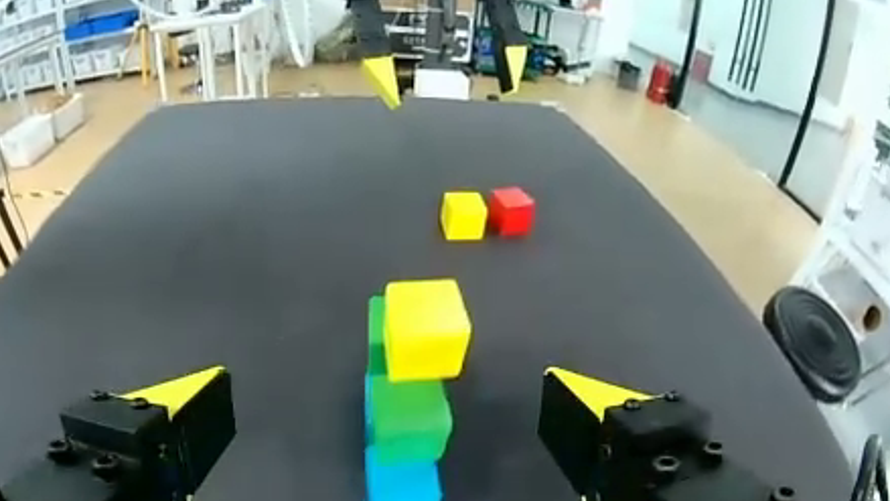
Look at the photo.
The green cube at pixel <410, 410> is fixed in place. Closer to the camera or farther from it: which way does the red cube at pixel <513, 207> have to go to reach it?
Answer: closer
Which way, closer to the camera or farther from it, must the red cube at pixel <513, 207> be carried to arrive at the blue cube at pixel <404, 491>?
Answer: closer
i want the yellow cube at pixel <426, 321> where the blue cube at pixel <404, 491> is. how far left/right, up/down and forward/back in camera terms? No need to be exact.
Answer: left by 8 mm; down by 77 mm; back by 3 mm
